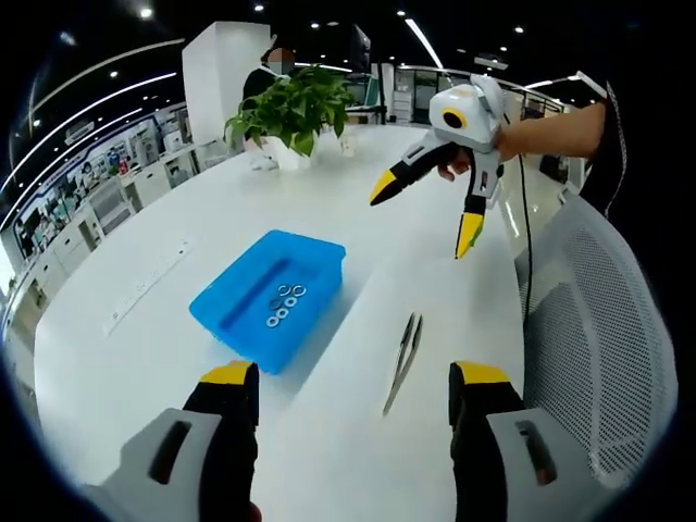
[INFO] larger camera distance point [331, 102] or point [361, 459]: Point [331, 102].
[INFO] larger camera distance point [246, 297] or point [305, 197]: Point [305, 197].
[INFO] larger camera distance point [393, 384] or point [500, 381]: Point [393, 384].
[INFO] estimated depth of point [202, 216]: 48.6 centimetres.
